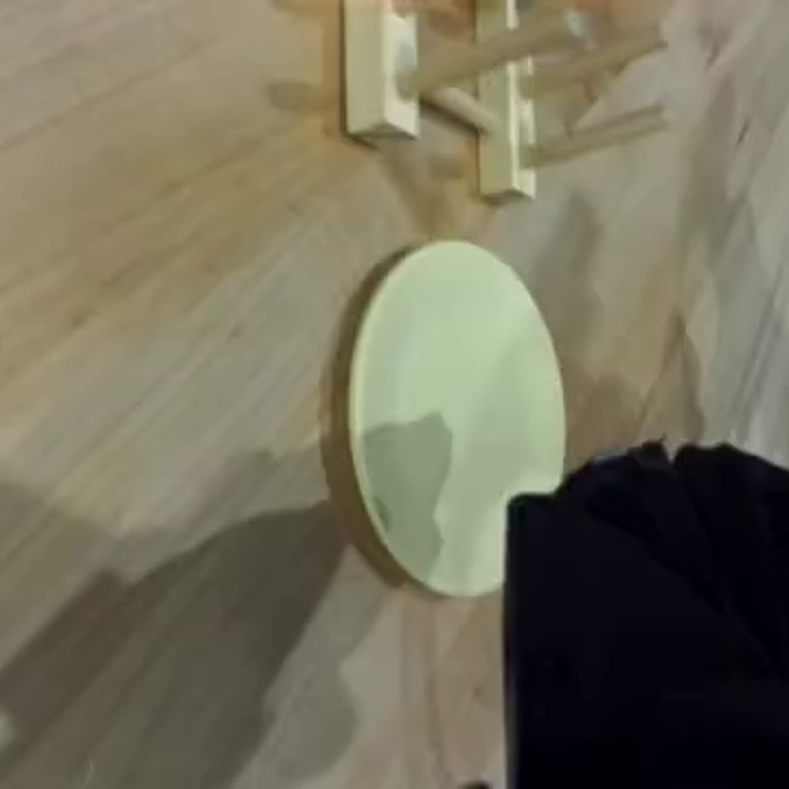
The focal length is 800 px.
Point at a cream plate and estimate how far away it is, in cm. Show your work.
Position in the image: (448, 417)
Opposite edges: (417, 582), (492, 253)
Apparent span = sqrt((492 - 417)^2 + (582 - 253)^2) = 337 px
Actual span ≈ 11.5 cm
Depth = focal length * actual span / apparent span = 800 * 11.5 / 337 = 27.3 cm
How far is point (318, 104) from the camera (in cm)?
22.7
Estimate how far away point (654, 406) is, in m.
0.40
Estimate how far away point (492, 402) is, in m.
0.28
